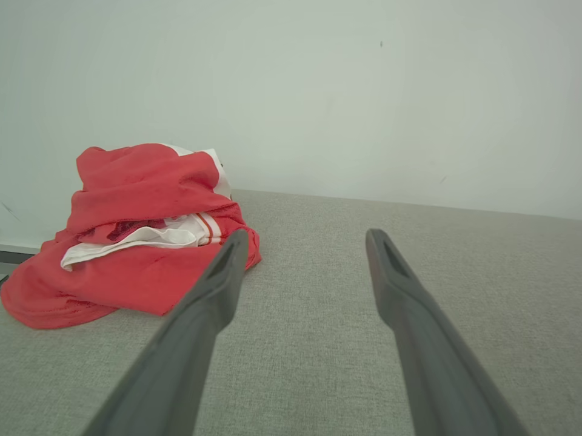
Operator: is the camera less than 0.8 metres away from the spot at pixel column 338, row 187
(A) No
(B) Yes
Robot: B
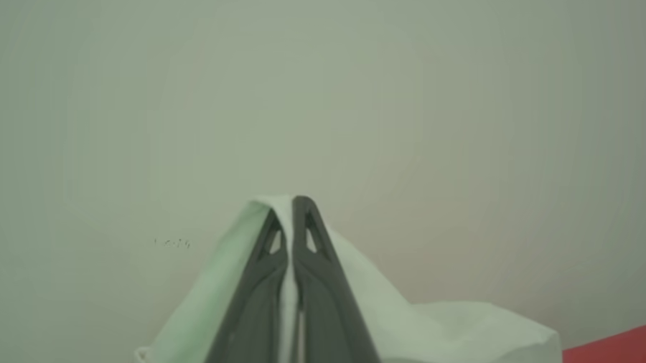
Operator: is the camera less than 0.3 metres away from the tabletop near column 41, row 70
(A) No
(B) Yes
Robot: B
